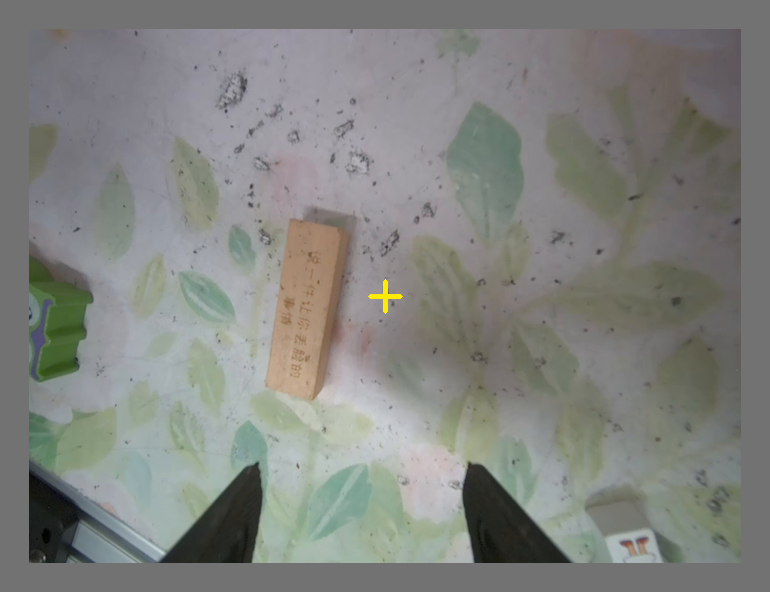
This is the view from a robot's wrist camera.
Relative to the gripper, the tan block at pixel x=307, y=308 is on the left.
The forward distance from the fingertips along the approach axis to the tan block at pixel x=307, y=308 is 6.0 centimeters.
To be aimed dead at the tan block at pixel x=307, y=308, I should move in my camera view up.
